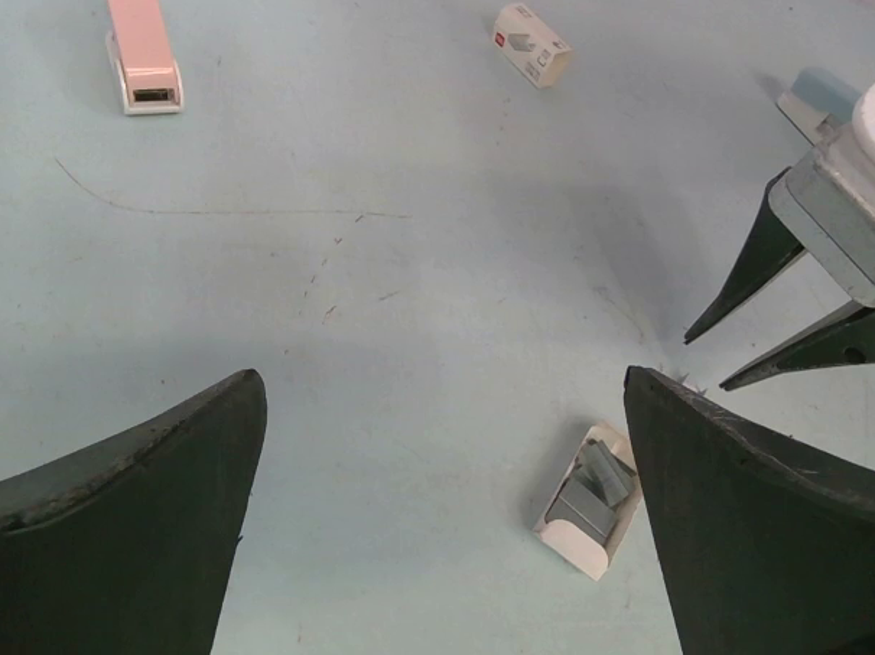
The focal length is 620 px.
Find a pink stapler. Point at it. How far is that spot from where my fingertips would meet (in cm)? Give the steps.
Where the fingertips would meet: pixel (444, 385), depth ~ 14.9 cm
Pink stapler: pixel (139, 49), depth ~ 28.7 cm
Forward = object depth - fingertip depth = 28.7 - 14.9 = 13.8 cm
Right of the fingertips ~ -14.4 cm
Down from the fingertips ~ -14.0 cm
Straight-line distance = sqrt(forward**2 + right**2 + down**2) = sqrt(13.8**2 + (-14.4)**2 + (-14.0)**2) = 24.4 cm
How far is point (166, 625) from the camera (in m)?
0.098
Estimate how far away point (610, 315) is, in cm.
33.7
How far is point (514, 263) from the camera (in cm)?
33.4
